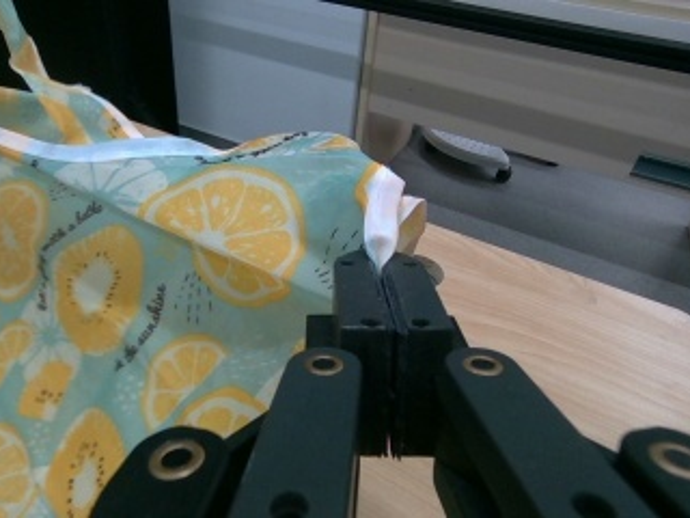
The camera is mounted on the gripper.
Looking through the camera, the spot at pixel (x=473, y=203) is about 1702 mm away.
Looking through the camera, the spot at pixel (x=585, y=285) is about 449 mm away.
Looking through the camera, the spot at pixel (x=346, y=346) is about 79 mm away.
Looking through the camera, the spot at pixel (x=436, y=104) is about 1399 mm away.
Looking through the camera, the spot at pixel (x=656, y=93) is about 1139 mm away.
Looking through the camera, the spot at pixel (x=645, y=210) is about 1777 mm away.
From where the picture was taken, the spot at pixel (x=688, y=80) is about 1100 mm away.
